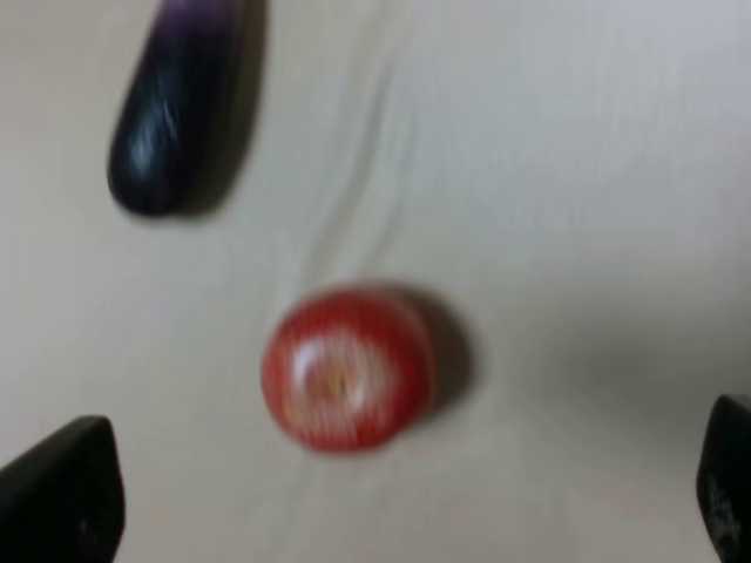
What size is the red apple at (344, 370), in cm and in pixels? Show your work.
Real size ≈ 7.0 cm
Opposite edges: (262, 370), (434, 370)
Size in the image = 434 − 262 = 172 px
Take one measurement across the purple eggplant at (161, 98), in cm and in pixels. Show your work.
Real size ≈ 3.5 cm
Opposite edges: (132, 88), (211, 115)
Size in the image = √((211 − 132)² + (115 − 88)²) = 83 px
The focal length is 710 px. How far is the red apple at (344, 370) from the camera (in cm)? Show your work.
Depth = focal length × real size / size in the image = 710 × 7.0 / 172 = 28.9 cm
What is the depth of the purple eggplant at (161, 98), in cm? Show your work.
Depth = focal length × real size / size in the image = 710 × 3.5 / 83 = 29.9 cm
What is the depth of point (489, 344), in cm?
33.7
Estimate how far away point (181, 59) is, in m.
0.310
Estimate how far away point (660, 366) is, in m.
0.328
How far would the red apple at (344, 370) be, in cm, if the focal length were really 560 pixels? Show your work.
Depth = focal length × real size / size in the image = 560 × 7.0 / 172 = 22.8 cm
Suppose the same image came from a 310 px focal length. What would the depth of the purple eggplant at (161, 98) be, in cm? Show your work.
Depth = focal length × real size / size in the image = 310 × 3.5 / 83 = 13.1 cm
